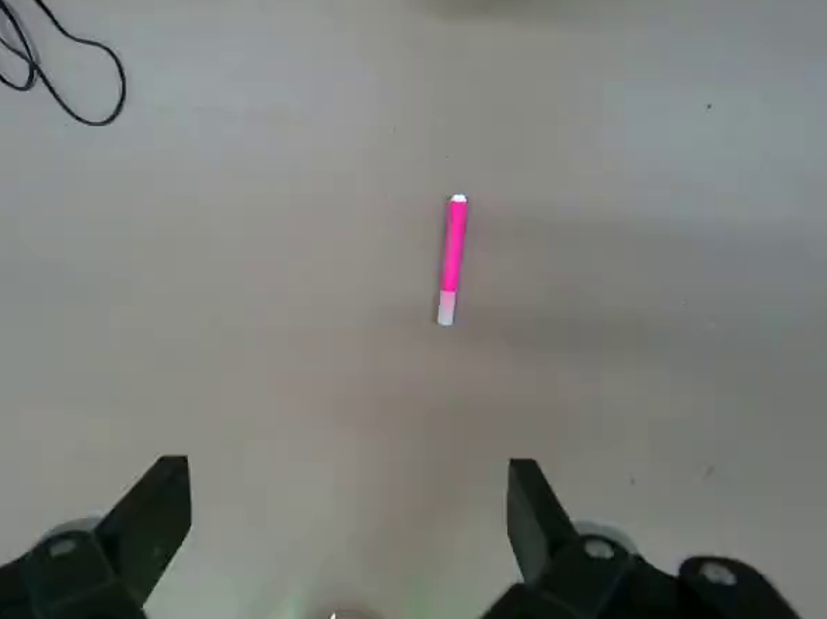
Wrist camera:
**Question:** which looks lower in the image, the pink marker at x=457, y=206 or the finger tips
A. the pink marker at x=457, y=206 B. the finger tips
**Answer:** B

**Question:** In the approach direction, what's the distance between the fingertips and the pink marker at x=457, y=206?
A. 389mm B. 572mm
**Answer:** A

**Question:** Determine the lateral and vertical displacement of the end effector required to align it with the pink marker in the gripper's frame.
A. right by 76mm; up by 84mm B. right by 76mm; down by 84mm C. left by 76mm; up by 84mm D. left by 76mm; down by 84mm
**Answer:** A

